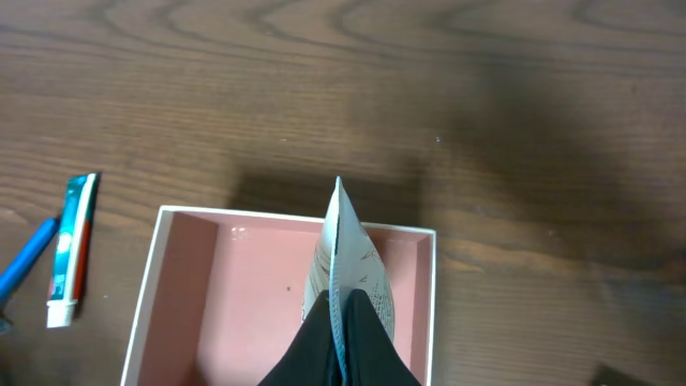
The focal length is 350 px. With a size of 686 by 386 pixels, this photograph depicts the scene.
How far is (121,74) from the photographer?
38.1 centimetres

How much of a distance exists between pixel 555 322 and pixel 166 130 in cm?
40.3

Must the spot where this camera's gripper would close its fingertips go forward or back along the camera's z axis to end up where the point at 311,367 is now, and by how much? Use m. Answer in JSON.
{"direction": "back", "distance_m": 0.038}

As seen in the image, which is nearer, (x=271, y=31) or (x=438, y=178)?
(x=438, y=178)

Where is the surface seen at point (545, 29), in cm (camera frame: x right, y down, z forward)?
(20.2, -16.0, 34.0)

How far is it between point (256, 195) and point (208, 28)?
20.1 cm

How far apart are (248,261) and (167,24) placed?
11.19 inches

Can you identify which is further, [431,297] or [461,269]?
[461,269]

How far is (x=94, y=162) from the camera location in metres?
0.36

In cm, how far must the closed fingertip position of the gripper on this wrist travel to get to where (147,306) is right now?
19.4

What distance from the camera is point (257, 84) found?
36.0 cm

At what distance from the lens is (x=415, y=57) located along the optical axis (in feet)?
1.14

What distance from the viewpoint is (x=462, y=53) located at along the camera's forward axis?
344mm

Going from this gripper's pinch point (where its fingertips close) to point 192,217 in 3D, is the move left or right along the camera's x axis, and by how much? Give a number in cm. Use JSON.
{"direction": "left", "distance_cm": 11.6}

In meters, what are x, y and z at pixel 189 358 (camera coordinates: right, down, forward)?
(-0.128, 0.142, 0.294)

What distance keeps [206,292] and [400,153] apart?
0.22 m

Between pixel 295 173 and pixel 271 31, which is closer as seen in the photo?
pixel 295 173

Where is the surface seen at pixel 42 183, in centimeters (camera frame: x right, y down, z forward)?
(-31.3, -0.8, 36.2)

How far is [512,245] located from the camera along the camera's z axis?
0.982 feet

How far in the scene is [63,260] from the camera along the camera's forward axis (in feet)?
1.05

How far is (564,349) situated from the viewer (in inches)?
10.93

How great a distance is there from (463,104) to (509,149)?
60 mm

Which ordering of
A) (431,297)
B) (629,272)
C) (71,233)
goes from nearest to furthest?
(431,297) < (629,272) < (71,233)

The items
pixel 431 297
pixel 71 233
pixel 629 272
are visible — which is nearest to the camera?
pixel 431 297

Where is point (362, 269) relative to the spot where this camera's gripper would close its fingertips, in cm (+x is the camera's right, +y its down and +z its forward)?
(0.7, -1.2, 0.8)

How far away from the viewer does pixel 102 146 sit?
0.36m

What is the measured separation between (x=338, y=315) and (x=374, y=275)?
1.54 inches
